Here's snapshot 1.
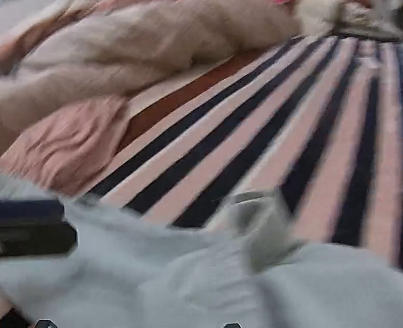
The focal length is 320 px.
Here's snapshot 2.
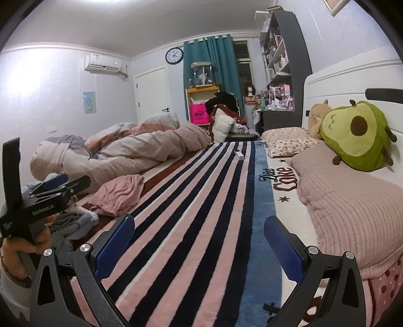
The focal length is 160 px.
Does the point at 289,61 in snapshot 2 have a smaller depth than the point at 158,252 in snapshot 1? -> nope
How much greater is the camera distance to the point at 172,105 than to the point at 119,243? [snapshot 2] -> approximately 306.5 centimetres
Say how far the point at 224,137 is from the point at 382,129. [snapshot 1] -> approximately 23.4 centimetres
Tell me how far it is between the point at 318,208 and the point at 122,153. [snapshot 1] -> approximately 28.5 centimetres
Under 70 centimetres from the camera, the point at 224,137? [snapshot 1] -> yep
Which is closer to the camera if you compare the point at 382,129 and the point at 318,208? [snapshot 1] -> the point at 318,208
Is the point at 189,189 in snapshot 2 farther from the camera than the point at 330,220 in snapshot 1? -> yep
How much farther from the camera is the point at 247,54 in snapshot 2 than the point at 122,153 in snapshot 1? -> 192.2 centimetres
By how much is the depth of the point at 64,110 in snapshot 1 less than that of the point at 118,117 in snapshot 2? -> 236.1 centimetres
